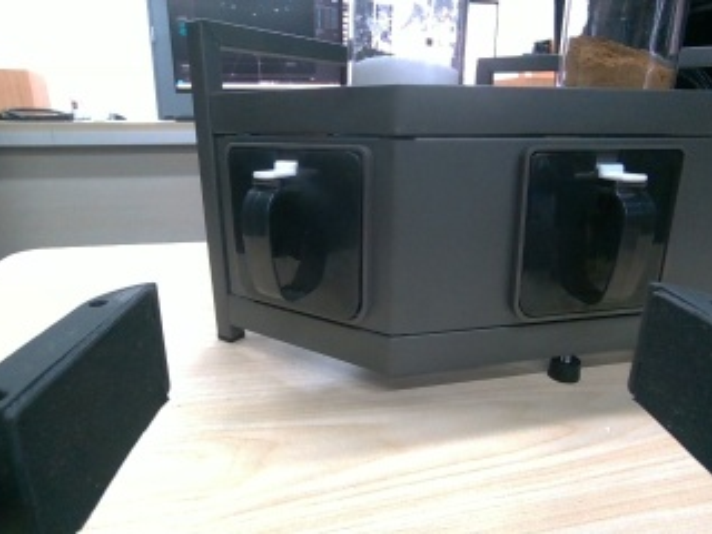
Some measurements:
Tell me which of point (30,94) and point (199,432) is more distant from the lens. -> point (30,94)
Camera-wise, point (575,132) or point (125,188), which is closer? -> point (575,132)
How far back from the lens is point (199,408)? Use millimetres. Digits only. -> 161
Point (577,172) is how far from the camera? Use millimetres. Digits only. -> 159
Guess how far point (228,125) is from the lens. Use millimetres. Digits only. -> 176
